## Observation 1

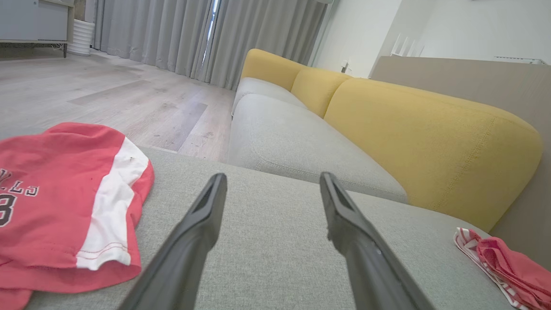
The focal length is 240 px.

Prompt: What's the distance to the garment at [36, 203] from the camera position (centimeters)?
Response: I'd say 18 centimeters.

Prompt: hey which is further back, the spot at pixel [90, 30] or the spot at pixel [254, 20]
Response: Looks like the spot at pixel [254, 20].

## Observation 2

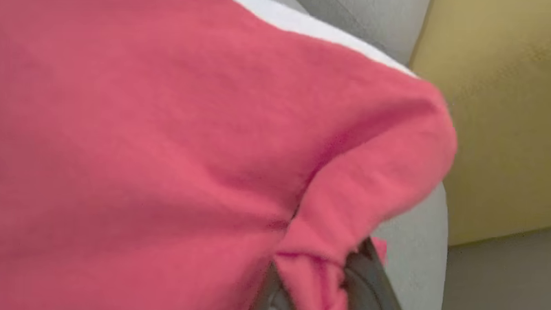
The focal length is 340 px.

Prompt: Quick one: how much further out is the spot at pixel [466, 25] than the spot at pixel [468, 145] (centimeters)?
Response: Close to 6 centimeters.

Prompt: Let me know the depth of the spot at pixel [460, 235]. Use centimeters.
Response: Roughly 54 centimeters from the viewpoint.

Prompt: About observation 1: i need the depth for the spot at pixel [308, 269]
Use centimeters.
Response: It's roughly 25 centimeters from the lens.

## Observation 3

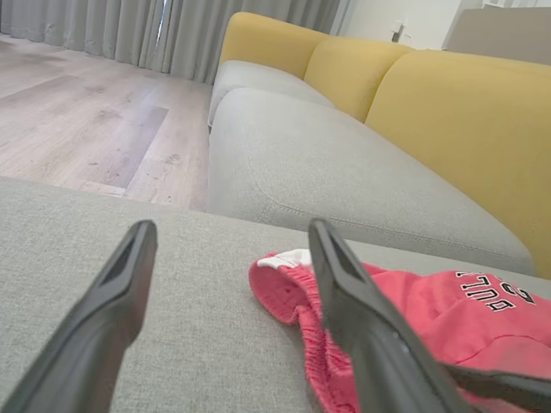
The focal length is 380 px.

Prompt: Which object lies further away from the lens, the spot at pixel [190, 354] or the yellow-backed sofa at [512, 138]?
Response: That would be the yellow-backed sofa at [512, 138].

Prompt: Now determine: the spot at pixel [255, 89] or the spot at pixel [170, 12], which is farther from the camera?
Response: The spot at pixel [170, 12] sits farther back.

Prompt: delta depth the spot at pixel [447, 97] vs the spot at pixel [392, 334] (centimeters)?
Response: That's about 112 centimeters.

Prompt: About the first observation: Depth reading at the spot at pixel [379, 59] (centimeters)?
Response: 183 centimeters from the camera.

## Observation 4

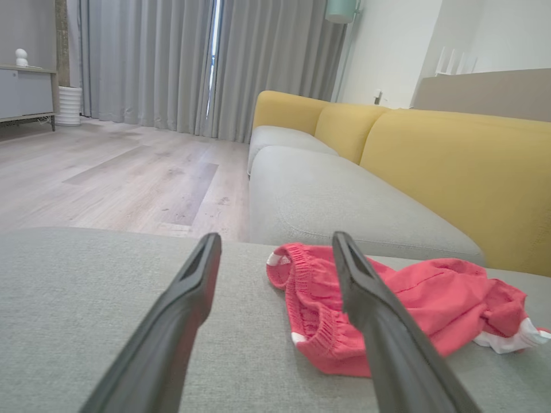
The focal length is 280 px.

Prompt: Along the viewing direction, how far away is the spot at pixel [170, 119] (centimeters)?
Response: The spot at pixel [170, 119] sits about 347 centimeters away.

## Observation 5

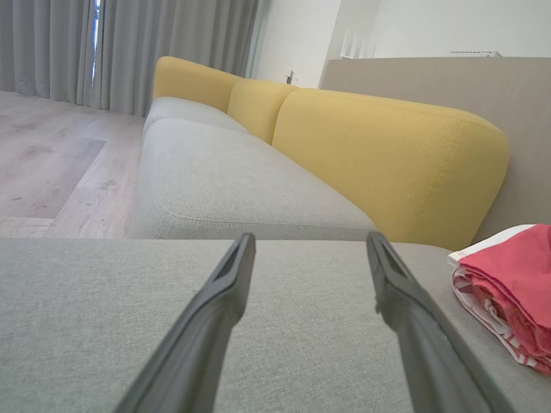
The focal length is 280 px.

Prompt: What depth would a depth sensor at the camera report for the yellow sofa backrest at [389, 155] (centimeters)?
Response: The camera is 79 centimeters from the yellow sofa backrest at [389, 155].

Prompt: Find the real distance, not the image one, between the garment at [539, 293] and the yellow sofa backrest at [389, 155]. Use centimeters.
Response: Best guess: 57 centimeters.

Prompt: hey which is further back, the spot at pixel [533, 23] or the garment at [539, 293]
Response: The spot at pixel [533, 23], by depth.

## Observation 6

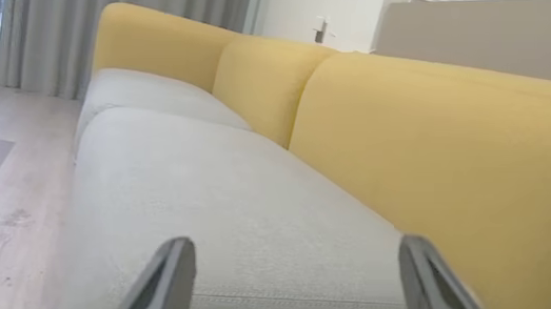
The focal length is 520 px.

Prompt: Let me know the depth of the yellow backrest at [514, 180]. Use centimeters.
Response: 80 centimeters or so.

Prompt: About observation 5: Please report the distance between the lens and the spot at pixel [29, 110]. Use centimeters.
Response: That's 235 centimeters.

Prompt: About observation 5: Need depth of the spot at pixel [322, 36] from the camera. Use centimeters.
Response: Depth: 182 centimeters.

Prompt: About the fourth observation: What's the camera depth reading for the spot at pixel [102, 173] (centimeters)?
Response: 166 centimeters.

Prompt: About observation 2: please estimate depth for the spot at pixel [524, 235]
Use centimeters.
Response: Its depth is about 51 centimeters.

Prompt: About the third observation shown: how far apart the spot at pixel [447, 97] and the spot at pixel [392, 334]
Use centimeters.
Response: The distance is about 127 centimeters.

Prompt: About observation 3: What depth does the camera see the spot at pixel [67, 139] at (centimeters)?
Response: 141 centimeters or so.

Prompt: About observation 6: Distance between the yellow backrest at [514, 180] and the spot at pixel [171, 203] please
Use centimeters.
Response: Approximately 53 centimeters.

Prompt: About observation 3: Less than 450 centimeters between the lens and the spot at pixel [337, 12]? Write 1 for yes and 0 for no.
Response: 1

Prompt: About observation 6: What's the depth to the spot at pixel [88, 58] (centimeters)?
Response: It's roughly 343 centimeters from the lens.

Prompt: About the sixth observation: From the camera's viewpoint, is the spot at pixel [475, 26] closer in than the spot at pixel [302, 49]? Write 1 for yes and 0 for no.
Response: 1

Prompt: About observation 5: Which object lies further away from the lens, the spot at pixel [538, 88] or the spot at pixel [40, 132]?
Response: The spot at pixel [40, 132] is the farther one.

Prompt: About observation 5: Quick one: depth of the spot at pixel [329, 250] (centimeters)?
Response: Approximately 42 centimeters.

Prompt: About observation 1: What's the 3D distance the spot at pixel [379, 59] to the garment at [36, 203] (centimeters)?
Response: About 208 centimeters, straight-line.

